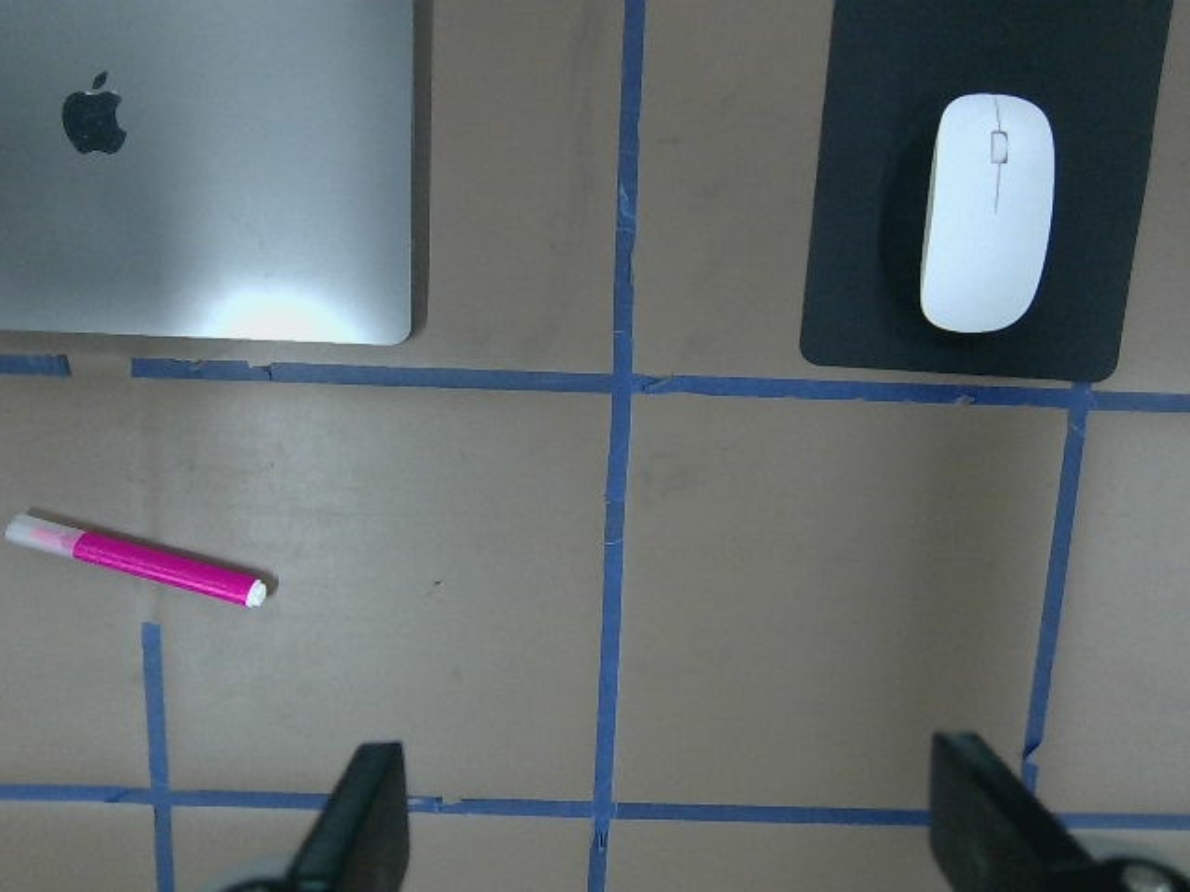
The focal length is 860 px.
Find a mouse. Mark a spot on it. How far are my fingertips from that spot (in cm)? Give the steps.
Where the fingertips would meet: at (662, 757), depth ≈ 16.0 cm
Mouse: at (990, 212), depth ≈ 40.9 cm
Ahead = object depth − fingertip depth = 40.9 − 16.0 = 24.9 cm
Right of the fingertips ≈ 17.3 cm
Down from the fingertips ≈ -16.8 cm
Straight-line distance = √(ahead² + right² + down²) = √(24.9² + 17.3² + (-16.8)²) = 34.7 cm
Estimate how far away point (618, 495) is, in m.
0.452
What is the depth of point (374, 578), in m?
0.459
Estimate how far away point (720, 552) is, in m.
0.458
